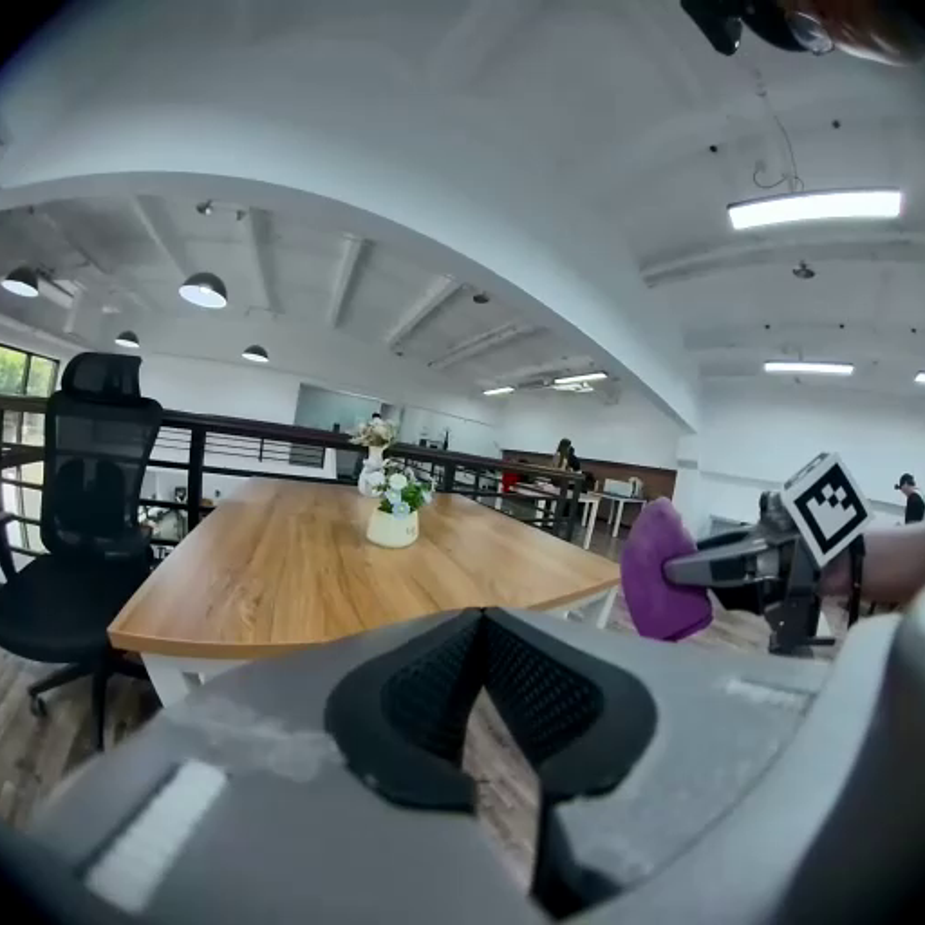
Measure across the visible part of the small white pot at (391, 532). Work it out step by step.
True size: about 11.5 cm
Edges: (367, 528), (418, 528)
Size in the image = 418 - 367 = 51 px
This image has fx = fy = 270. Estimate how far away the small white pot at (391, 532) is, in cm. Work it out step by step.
Distance from the camera = focal length * true size / size in the image = 270 * 11.5 / 51 = 60.9 cm
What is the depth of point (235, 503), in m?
0.614
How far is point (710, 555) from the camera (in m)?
0.193
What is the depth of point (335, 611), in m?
0.319
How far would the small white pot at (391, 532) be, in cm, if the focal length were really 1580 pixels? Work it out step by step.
Distance from the camera = focal length * true size / size in the image = 1580 * 11.5 / 51 = 356.3 cm
